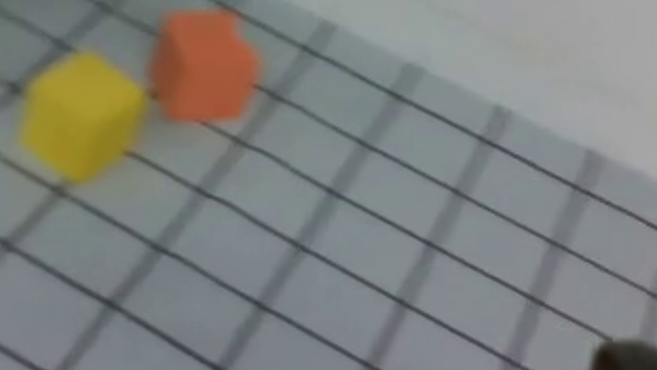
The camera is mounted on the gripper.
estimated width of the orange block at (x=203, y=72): 1.9 inches
